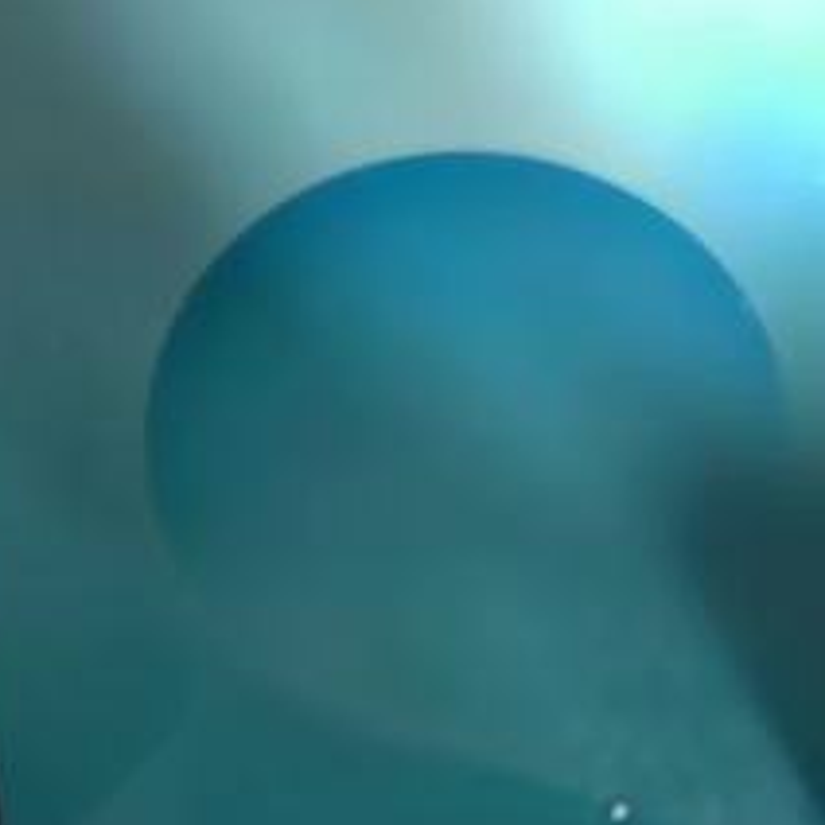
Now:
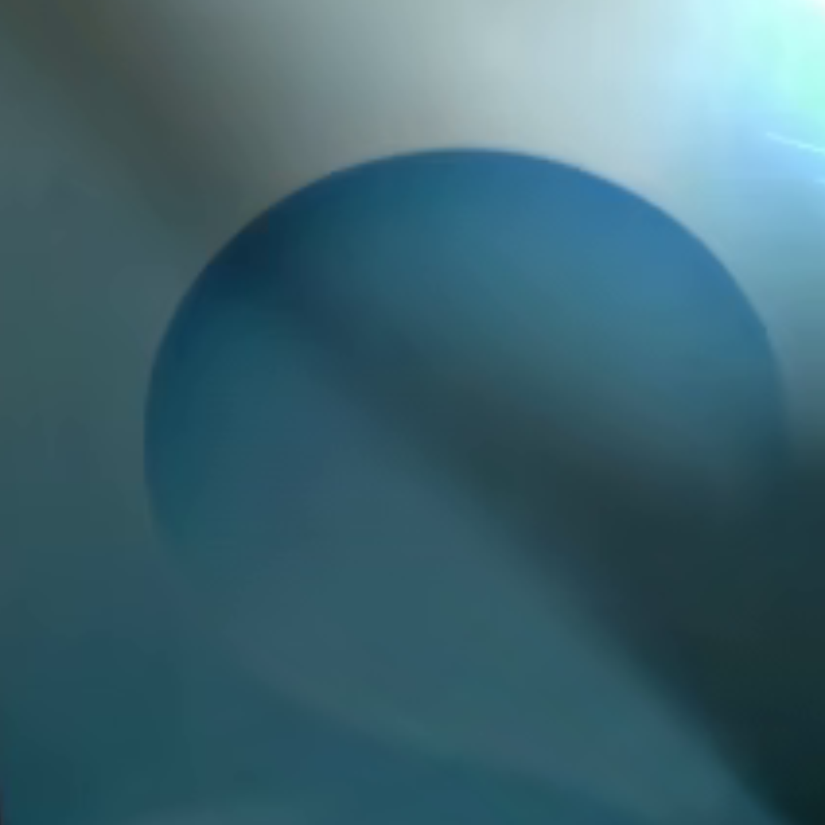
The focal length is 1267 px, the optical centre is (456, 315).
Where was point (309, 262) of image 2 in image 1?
moved
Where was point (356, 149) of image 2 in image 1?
moved
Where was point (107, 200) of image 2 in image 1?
moved
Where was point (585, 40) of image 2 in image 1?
moved
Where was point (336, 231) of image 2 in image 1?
moved
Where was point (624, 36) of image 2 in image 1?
moved
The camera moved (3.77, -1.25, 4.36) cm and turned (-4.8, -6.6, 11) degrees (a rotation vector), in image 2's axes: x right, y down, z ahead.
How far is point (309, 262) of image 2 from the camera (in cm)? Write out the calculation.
Same point in image 1: it moved, so can't triangulate
Estimated depth ≈ 7.3 cm
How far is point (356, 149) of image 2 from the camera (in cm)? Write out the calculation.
Same point in image 1: it moved, so can't triangulate
Estimated depth ≈ 7.1 cm
